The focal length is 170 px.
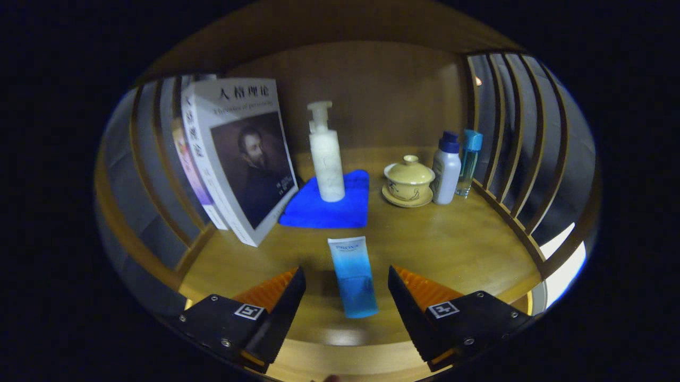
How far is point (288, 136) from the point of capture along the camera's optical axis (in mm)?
322

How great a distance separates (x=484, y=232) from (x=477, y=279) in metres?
0.096

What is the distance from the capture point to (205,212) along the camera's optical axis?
234mm

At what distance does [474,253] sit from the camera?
17.0 cm

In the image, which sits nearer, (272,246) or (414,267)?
(414,267)

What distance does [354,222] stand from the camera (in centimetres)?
24.5

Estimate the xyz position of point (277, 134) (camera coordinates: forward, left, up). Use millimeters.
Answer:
(256, 112, 121)

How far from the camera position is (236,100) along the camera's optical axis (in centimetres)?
15.2

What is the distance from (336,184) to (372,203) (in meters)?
0.074

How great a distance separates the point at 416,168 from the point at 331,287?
22.2 cm

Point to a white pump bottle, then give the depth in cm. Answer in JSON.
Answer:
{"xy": [326, 153], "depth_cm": 23.9}

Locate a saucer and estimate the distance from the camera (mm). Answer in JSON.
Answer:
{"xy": [407, 203], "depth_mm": 262}

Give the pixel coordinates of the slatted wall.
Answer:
[526, 159]

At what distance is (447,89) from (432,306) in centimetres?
39.7

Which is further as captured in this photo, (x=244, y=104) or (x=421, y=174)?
(x=421, y=174)

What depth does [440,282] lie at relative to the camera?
5.92 inches

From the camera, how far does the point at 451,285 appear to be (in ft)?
0.465

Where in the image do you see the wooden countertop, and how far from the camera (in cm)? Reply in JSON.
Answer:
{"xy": [457, 249], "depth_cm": 18.4}

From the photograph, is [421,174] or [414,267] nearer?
[414,267]

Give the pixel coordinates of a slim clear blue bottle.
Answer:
[468, 162]

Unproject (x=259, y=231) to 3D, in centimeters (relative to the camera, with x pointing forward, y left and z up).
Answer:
(23.0, 12.5, -5.7)

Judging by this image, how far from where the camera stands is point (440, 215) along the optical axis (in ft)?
0.812

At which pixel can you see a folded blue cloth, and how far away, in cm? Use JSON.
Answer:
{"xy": [328, 204], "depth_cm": 27.0}
